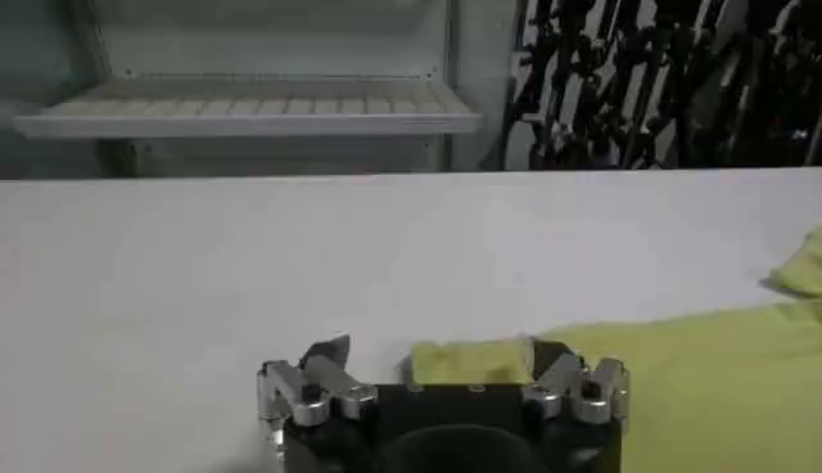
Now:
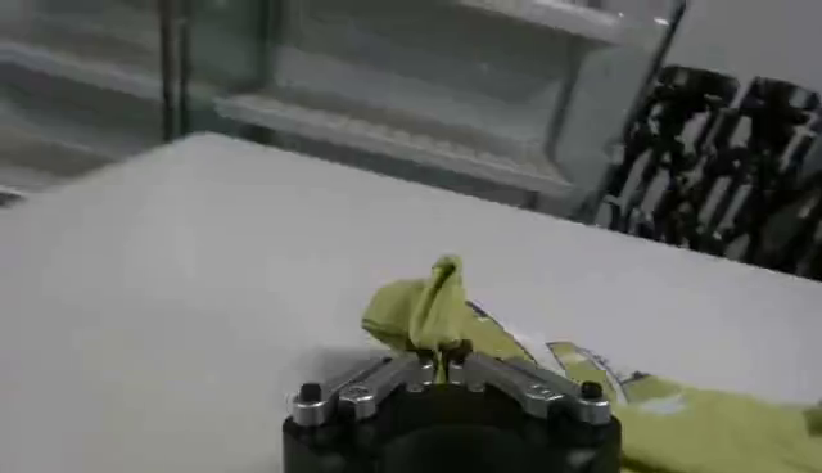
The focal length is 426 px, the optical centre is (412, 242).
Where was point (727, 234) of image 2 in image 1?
[654, 125]
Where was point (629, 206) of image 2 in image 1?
[549, 120]
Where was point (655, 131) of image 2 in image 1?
[557, 30]
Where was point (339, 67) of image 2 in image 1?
[184, 40]
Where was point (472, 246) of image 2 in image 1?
[310, 261]
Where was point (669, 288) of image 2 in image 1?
[588, 238]
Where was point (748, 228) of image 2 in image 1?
[673, 113]
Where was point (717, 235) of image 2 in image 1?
[644, 129]
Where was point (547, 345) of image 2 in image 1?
hidden
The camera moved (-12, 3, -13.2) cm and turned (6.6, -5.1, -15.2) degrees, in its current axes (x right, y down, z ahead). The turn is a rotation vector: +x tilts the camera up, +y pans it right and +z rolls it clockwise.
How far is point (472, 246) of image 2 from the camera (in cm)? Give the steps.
In image 1: (310, 261)
Lens distortion: small
With the camera's turn undone = (310, 261) rotated by (-6.6, 5.1, 15.2) degrees = (340, 287)
Parallax in x = 340 − 472 = -132 px
Pixels from centre = 340 − 412 = -72 px
Depth = (focal length × move right − pixels from centre × move ahead) / parallax = (426 × (-12) − (-72) × (-13.2)) / (-132) = (-5112 − 950.4) / (-132) = -6062.4 / (-132) = 45.9 cm
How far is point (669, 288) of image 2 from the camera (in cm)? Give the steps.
In image 1: (588, 238)
Lens distortion: small
With the camera's turn undone = (588, 238) rotated by (-6.6, 5.1, 15.2) degrees = (624, 342)
Parallax in y = 342 − 288 = 54 px
Pixels from centre = 342 − 242 = 100 px
Depth = (focal length × move down − pixels from centre × move ahead) / parallax = (426 × 3 − 100 × (-13.2)) / 54 = (1278 − (-1320)) / 54 = 2598 / 54 = 48.1 cm
